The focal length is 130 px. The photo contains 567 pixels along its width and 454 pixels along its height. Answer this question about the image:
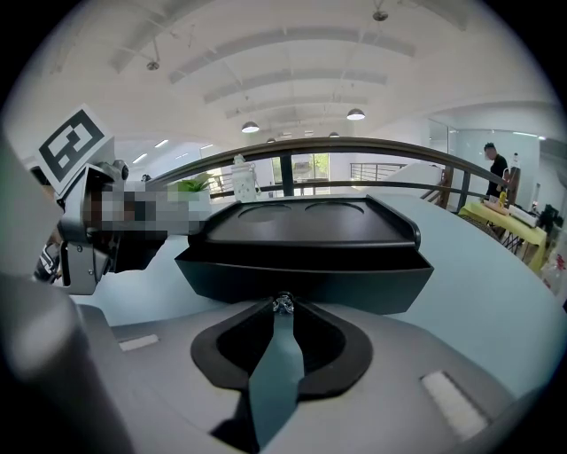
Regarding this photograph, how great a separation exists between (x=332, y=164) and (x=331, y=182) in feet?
21.58

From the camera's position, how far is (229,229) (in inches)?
5.79

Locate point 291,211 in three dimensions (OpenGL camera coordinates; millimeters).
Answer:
(13, 22, -177)

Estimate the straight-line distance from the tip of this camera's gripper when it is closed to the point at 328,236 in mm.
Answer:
70

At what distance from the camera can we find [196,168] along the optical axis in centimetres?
73.1

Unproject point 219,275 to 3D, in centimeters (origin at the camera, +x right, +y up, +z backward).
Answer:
(-6.4, -4.7, -12.3)

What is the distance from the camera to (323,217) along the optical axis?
0.15 meters

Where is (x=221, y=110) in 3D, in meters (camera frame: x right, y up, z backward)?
(-2.172, 4.170, -3.566)

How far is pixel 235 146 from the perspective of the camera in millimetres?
5348

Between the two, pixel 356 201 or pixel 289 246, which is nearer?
pixel 289 246

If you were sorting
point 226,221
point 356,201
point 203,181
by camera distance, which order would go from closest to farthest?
point 226,221
point 356,201
point 203,181

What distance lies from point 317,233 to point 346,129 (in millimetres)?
7404

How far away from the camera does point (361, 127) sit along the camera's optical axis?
14.322 ft

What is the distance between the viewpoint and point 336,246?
11.2 cm

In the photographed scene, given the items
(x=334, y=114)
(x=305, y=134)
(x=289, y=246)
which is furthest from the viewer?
(x=305, y=134)

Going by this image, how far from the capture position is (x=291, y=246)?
0.12m

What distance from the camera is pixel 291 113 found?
4533 millimetres

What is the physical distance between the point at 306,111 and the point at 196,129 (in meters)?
4.20

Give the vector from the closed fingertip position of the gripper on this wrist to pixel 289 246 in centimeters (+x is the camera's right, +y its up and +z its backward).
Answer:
(1.3, 3.7, -1.1)

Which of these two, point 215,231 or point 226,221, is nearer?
point 215,231

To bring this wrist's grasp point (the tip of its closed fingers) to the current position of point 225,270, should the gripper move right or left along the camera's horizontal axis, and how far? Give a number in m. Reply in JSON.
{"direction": "left", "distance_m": 0.048}

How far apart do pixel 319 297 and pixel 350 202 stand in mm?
152

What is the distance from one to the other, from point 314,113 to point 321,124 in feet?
2.62

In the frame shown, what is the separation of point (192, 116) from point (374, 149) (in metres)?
4.75

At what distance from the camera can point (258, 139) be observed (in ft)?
18.62

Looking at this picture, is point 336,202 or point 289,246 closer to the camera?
point 289,246
